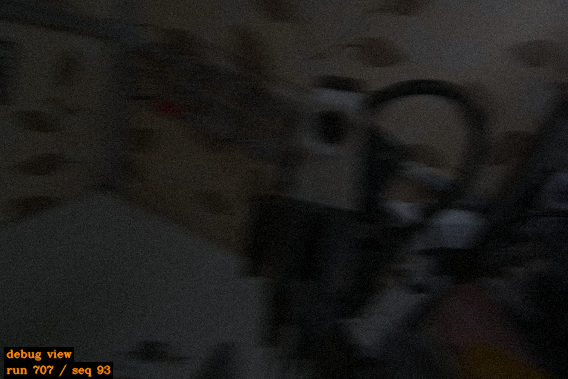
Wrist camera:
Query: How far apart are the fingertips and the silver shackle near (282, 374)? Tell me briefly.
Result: Close to 0.9 cm.
